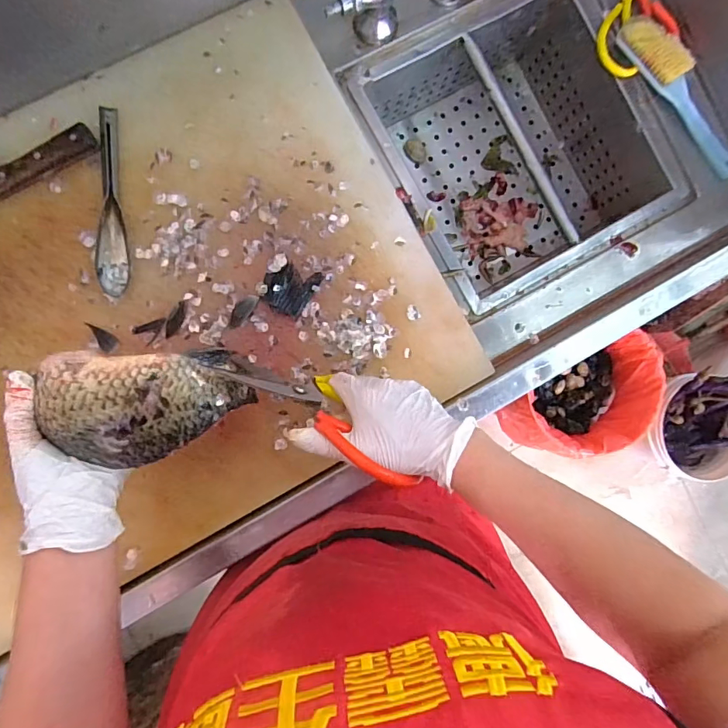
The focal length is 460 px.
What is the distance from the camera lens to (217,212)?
50.6cm

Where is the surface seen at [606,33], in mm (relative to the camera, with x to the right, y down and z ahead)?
(291, -395, 549)

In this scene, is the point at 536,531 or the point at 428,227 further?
the point at 428,227

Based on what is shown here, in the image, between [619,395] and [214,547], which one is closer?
[214,547]

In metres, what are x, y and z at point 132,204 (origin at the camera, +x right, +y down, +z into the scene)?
(-0.251, -0.173, 0.493)

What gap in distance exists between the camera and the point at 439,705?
0.610ft

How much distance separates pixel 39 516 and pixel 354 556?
9.32 inches

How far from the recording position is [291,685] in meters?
0.210

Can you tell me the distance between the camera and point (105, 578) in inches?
13.60

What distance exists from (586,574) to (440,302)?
30.4cm

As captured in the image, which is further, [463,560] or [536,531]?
[463,560]

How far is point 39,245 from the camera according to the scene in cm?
49.2

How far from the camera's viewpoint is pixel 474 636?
22.1cm

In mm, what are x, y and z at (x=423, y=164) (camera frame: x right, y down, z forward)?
(92, -305, 701)

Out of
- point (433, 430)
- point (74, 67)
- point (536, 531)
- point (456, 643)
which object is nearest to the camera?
point (456, 643)

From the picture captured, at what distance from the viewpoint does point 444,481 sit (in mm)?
346

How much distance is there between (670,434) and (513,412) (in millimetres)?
465

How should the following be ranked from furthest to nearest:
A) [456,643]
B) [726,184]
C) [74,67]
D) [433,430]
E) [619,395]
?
[619,395]
[726,184]
[74,67]
[433,430]
[456,643]

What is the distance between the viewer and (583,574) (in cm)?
31.4

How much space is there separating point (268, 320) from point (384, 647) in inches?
14.02

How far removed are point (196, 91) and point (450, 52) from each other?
1.060ft

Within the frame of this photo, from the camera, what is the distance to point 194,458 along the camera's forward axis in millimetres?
487

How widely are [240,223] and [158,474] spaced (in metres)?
0.287
